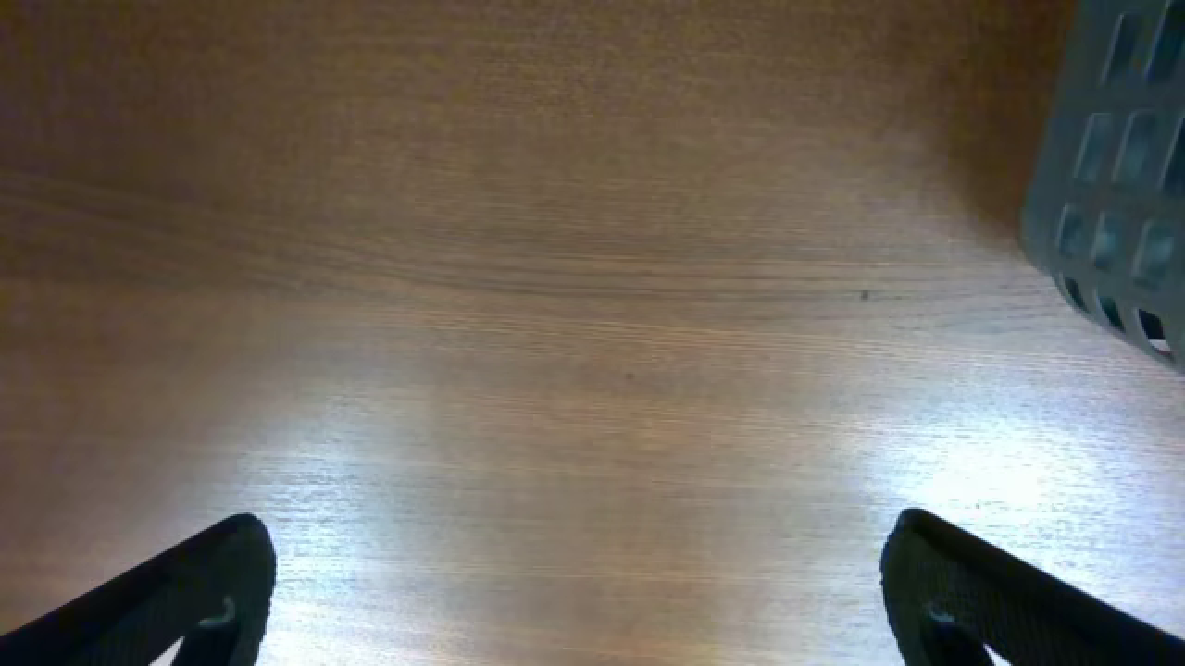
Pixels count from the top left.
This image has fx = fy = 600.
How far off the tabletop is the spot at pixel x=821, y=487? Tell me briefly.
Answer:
The spot at pixel x=821, y=487 is 0.000 m above the tabletop.
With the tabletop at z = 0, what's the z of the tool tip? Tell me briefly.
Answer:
The tool tip's height over the tabletop is 0.223 m.
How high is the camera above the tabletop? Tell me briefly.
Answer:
The lens's height over the tabletop is 0.302 m.
